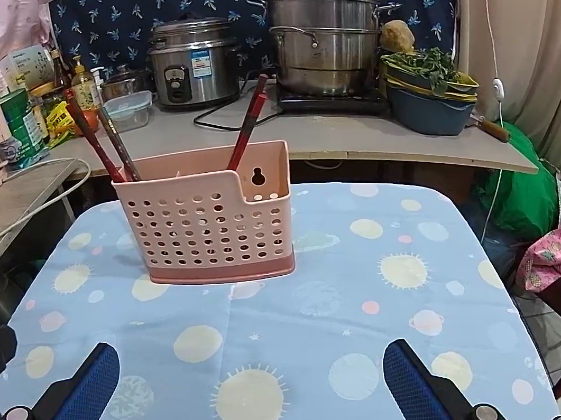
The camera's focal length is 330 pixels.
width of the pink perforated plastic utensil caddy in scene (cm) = 17.8
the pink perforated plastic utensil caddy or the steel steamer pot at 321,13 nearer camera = pink perforated plastic utensil caddy
